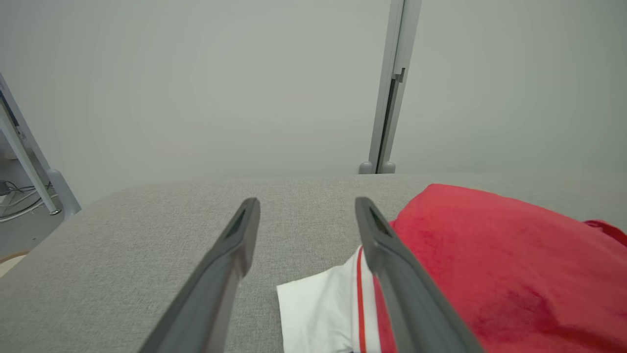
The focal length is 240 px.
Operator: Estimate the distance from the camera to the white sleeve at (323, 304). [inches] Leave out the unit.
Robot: 7.1
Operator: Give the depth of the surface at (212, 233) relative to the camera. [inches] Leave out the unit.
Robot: 11.0
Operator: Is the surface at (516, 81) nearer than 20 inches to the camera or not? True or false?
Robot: False
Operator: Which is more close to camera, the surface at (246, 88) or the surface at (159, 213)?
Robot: surface at (159, 213)
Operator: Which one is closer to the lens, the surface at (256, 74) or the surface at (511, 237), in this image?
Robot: surface at (511, 237)
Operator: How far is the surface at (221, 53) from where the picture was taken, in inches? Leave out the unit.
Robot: 22.5
